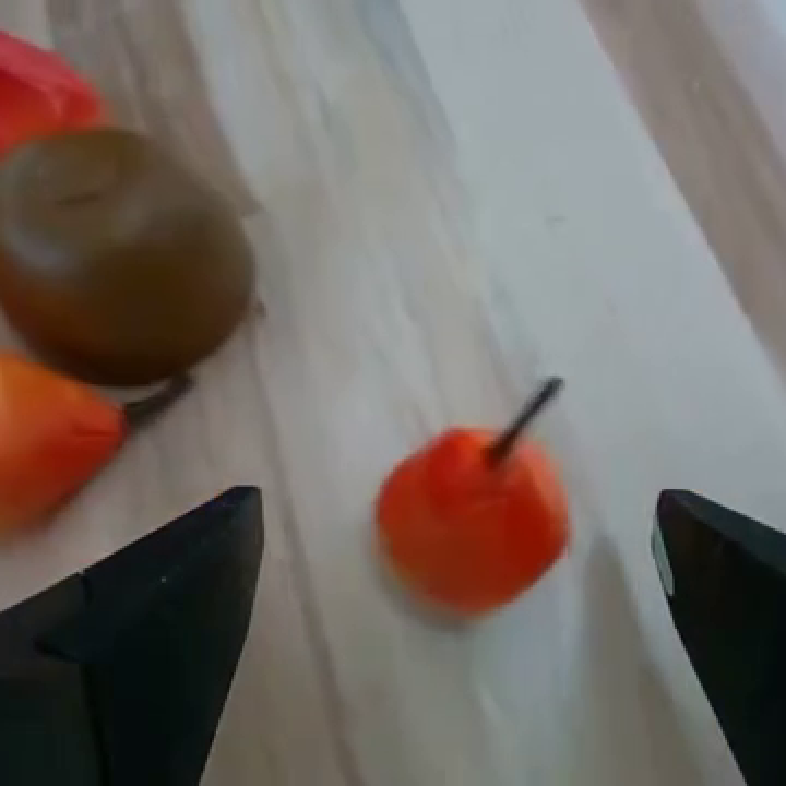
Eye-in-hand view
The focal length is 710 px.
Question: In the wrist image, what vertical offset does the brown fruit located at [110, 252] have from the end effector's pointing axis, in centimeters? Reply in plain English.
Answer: Relative to where the jaws point in the wrist view, the brown fruit located at [110, 252] is 3.6 cm up.

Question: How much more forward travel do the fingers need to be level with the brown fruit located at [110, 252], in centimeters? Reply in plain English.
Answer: The approach depth from the fingertips to the brown fruit located at [110, 252] is about 2.7 cm.

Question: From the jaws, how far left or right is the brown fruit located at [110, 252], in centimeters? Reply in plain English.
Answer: Relative to the jaws, the side-to-side position of the brown fruit located at [110, 252] is 6.0 cm to the left.

